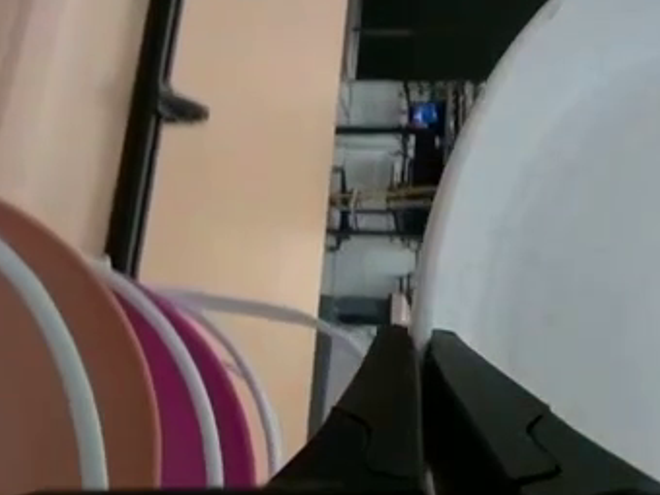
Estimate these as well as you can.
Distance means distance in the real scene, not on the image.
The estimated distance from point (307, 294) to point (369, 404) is 1038 mm.
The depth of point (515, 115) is 127 mm.
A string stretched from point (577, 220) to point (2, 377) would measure 173 mm.
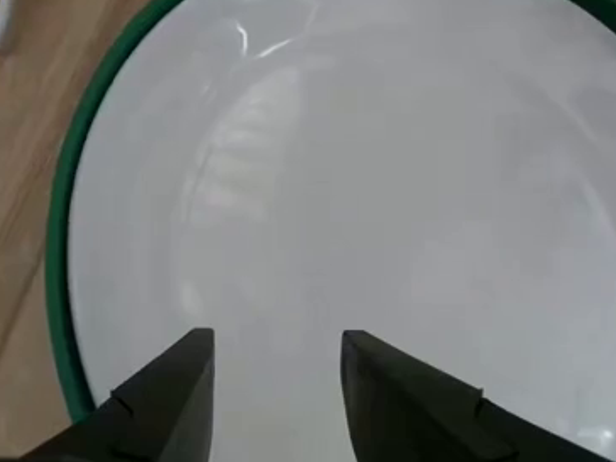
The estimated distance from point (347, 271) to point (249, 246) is 39 mm.
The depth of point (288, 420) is 187 mm.
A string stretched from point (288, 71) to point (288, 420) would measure 132 mm.
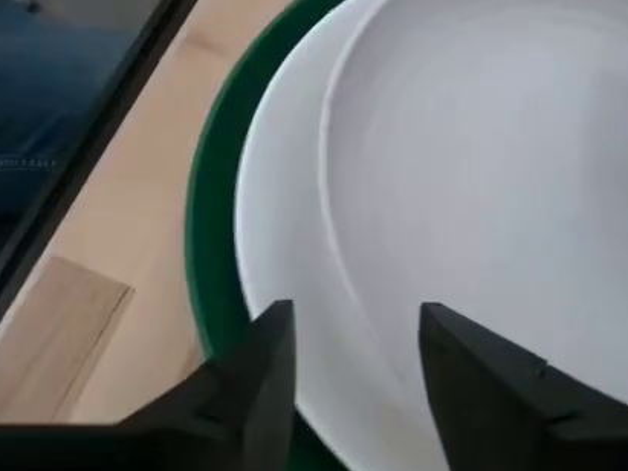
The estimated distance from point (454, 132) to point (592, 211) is 55 mm.
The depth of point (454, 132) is 181 mm.
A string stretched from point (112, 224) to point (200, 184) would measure 66 mm.
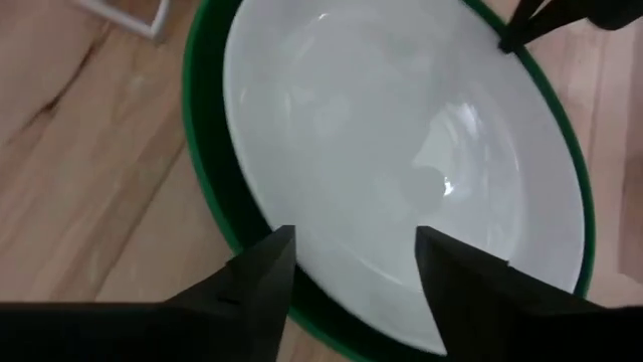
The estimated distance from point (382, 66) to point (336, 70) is 35 mm.
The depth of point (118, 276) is 163 mm.
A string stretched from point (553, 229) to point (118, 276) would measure 256 mm.
